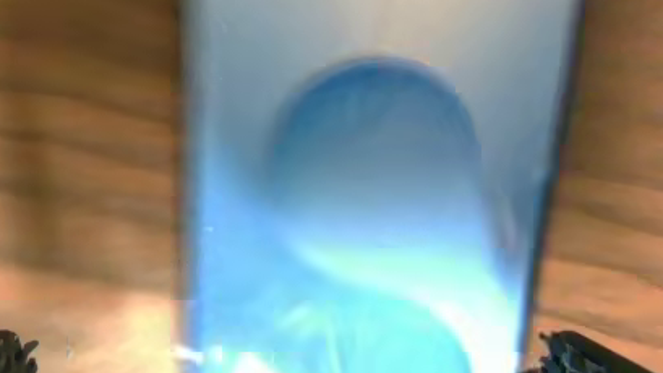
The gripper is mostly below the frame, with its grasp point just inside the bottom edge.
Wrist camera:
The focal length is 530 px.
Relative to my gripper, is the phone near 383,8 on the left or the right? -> Right
